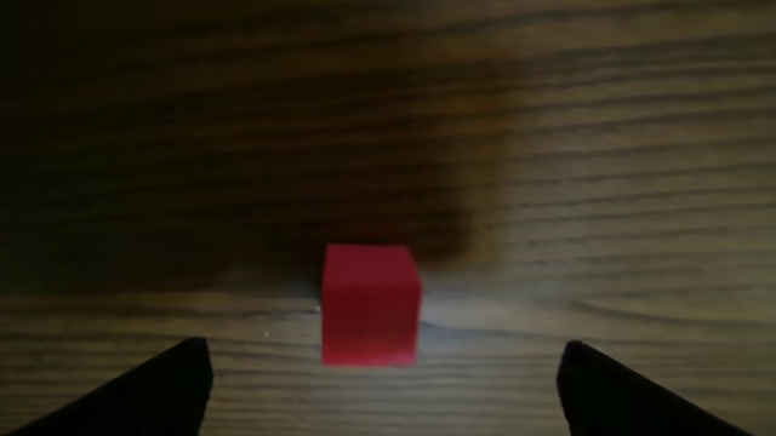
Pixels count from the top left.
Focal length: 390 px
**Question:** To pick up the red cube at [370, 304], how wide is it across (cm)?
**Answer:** 2.5

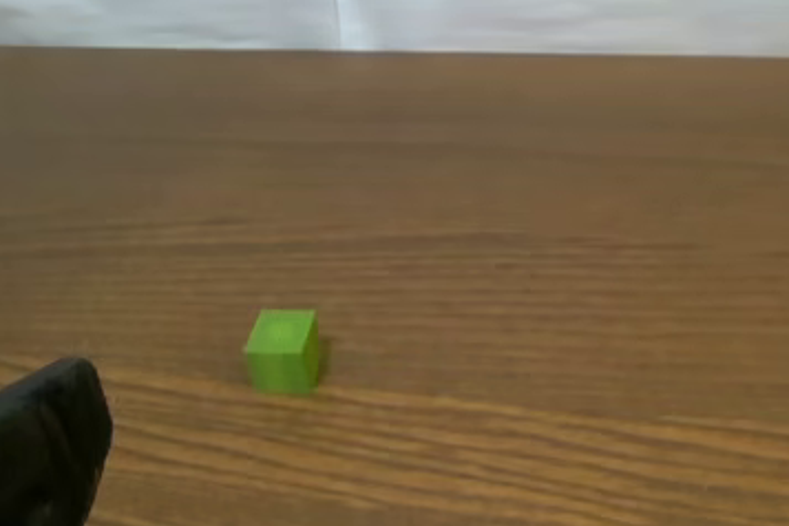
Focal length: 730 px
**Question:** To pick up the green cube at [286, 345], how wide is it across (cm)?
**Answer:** 3.2

